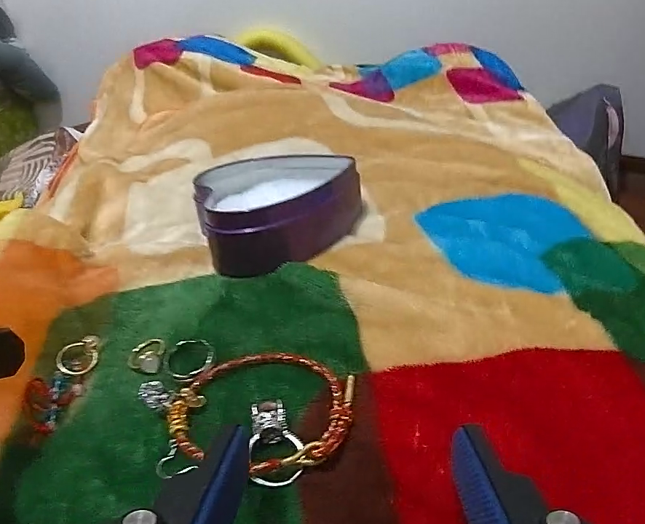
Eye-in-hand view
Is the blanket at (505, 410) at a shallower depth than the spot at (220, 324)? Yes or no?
yes

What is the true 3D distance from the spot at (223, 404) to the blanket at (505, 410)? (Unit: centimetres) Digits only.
10.1

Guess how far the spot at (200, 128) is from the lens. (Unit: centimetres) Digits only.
39.5

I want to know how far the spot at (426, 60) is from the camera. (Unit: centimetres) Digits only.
73.5

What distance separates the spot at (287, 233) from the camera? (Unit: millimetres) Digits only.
219

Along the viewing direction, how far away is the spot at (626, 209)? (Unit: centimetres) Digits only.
131.5

